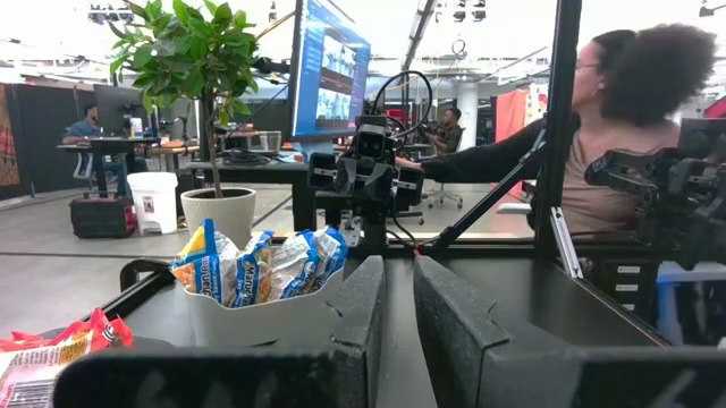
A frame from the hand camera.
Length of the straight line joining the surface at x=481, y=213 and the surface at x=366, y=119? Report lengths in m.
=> around 0.304m
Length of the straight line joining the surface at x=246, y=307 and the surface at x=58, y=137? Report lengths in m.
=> around 5.415m
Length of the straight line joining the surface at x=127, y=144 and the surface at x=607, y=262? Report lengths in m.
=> around 4.030m
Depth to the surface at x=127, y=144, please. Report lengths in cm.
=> around 354.1cm
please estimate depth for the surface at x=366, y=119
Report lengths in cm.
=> around 65.6cm
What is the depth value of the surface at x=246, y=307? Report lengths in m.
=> around 0.424m
